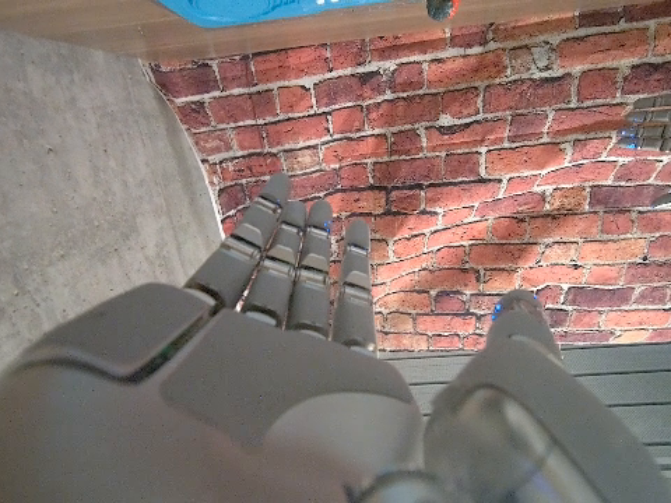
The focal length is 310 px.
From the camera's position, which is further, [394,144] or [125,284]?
[394,144]

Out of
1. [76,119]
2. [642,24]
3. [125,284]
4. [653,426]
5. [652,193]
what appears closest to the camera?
[76,119]

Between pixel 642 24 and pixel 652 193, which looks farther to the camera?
pixel 652 193

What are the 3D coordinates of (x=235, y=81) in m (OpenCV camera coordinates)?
(-0.258, -0.403, 0.814)

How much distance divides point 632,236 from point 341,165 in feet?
2.723

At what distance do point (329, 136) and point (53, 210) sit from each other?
60.9cm

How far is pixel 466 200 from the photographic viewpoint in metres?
0.832

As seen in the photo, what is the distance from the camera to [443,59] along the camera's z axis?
76.7 centimetres

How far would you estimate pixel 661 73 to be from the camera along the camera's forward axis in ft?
2.351

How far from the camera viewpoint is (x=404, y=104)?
812mm

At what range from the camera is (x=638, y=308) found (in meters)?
0.923

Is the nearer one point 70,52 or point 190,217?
point 70,52

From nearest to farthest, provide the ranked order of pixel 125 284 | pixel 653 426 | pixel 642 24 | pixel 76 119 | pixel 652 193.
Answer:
pixel 76 119
pixel 125 284
pixel 642 24
pixel 652 193
pixel 653 426

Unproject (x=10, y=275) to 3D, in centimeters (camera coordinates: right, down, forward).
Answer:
(-41.4, 2.9, 39.4)

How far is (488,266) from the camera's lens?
0.919 metres

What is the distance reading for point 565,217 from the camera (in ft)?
2.808

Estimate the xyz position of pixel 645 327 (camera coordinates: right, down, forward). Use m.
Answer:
(0.951, 0.217, 0.946)

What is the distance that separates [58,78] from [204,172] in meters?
0.308

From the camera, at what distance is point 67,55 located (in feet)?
1.677

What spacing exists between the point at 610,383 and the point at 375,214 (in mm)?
1779

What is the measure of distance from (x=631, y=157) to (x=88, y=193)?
3.916 ft

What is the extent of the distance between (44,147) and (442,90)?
798 millimetres

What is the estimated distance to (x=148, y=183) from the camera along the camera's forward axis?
0.687m
